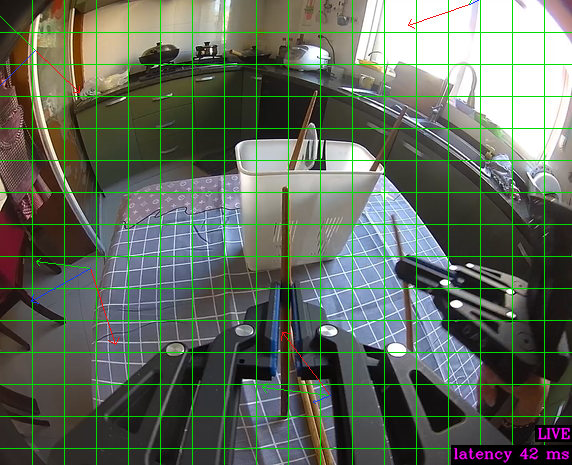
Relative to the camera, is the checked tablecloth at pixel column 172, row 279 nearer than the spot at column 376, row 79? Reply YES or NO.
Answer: YES
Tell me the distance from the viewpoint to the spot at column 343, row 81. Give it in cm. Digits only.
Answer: 114.2
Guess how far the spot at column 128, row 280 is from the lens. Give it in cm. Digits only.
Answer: 25.0
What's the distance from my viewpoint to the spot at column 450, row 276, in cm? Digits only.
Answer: 14.3
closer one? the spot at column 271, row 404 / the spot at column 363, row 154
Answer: spot at column 271, row 404
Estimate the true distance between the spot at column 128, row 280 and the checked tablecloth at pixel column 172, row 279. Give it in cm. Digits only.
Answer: 7.2
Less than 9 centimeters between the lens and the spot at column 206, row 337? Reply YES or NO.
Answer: NO
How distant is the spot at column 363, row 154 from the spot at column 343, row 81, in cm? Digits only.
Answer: 131.7
